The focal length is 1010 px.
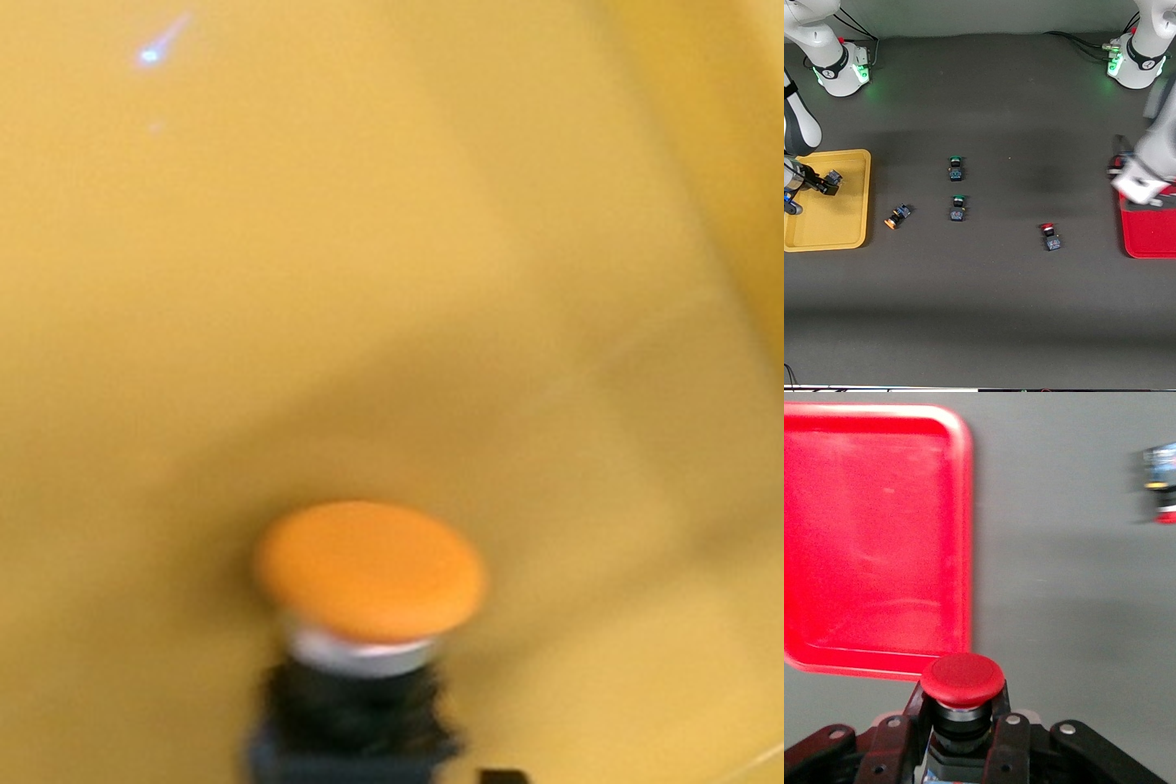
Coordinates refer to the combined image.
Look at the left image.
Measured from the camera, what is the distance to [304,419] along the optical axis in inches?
7.36

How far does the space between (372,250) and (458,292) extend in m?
0.02

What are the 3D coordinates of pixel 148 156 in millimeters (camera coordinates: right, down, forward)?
(-40, -39, 165)

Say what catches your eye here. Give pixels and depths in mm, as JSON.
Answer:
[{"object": "yellow-capped button", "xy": [366, 699], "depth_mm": 175}]

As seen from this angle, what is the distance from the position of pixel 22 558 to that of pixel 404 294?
8.7 cm

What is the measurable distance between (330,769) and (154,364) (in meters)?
0.08

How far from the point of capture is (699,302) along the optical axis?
0.20 meters

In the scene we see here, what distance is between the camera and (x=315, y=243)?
17.6 cm

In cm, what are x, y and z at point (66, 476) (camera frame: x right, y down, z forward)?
(-6.0, 1.6, 18.0)

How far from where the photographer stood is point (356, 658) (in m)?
0.17

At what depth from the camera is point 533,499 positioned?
0.20 meters

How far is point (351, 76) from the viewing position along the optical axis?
0.17 meters

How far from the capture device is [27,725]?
19.6 cm

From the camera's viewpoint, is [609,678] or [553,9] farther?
[609,678]

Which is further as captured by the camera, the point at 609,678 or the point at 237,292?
the point at 609,678

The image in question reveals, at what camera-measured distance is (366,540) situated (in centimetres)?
17.9

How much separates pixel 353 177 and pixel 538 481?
7.0 cm
